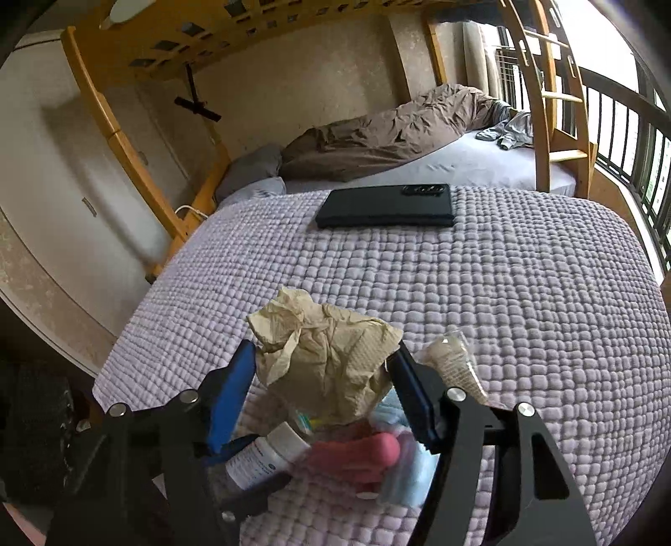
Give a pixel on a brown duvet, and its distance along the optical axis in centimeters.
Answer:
(378,139), 132.0 centimeters

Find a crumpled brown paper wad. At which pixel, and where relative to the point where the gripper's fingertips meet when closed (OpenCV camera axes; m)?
[327,366], offset (0.000, -0.003, -0.029)

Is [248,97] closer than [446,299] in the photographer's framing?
No

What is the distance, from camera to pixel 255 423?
0.537ft

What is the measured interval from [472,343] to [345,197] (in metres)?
0.217

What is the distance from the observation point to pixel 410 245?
0.228 m

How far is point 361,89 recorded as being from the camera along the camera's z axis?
67.38 inches

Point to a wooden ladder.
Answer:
(554, 97)

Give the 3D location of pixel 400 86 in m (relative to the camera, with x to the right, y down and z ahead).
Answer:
(0.636, -1.668, 1.666)

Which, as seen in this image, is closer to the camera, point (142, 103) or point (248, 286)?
point (248, 286)

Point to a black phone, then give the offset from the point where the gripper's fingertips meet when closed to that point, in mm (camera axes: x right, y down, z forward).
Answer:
[386, 206], offset (63, -117, 131)

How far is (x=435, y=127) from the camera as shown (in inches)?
49.42

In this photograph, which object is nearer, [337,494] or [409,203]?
[337,494]

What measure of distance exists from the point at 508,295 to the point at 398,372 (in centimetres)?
13.7

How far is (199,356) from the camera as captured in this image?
22.4 centimetres

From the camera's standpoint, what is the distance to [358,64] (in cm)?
153.0

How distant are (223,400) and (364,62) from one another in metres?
2.365

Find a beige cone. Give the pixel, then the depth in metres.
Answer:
(453, 366), 0.139 metres

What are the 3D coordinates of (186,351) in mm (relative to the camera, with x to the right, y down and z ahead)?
(-143, 71, 234)

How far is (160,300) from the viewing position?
1.038ft

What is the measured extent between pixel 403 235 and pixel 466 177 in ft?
3.239

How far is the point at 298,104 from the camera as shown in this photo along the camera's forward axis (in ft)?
5.732
